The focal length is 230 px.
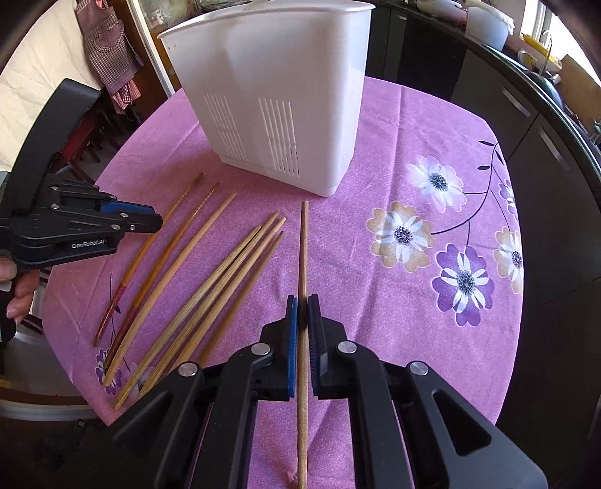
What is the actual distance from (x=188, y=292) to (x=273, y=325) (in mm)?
113

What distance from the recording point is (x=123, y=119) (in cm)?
149.2

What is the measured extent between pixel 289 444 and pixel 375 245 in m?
0.172

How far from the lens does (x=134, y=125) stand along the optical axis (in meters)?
1.561

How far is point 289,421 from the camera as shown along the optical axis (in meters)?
0.133

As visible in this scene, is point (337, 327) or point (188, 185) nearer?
point (337, 327)

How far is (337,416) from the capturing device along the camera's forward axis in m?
0.132

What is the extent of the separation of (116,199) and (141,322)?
0.375 feet

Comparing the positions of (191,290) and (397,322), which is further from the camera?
(191,290)

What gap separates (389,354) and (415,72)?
1.345 m

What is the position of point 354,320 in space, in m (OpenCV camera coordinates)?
(0.041, 0.053, 0.160)

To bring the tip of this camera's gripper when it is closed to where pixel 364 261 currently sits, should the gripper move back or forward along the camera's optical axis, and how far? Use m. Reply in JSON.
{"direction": "forward", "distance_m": 0.048}

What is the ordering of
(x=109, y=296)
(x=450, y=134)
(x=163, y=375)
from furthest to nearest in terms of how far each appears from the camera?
(x=450, y=134)
(x=109, y=296)
(x=163, y=375)

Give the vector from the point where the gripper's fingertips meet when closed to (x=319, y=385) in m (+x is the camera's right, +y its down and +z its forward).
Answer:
(0.006, 0.010, -0.061)

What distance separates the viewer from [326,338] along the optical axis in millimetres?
90

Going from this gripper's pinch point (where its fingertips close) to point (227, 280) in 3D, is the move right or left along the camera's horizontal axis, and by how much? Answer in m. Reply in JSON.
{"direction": "left", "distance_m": 0.058}

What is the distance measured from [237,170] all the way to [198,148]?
77 millimetres

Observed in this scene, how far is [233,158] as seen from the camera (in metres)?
0.209

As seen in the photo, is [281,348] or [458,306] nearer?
[281,348]

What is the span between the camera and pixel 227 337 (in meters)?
0.162

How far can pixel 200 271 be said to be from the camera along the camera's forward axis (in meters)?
0.185

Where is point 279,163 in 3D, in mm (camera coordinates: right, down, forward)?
(-16, -70, 184)

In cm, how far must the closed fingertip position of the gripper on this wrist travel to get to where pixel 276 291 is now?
4.8

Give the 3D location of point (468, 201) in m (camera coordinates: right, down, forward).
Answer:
(0.180, -0.050, 0.193)

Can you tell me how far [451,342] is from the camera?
144mm

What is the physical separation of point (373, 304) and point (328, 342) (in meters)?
0.087

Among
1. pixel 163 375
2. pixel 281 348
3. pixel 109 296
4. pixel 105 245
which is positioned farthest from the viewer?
pixel 109 296
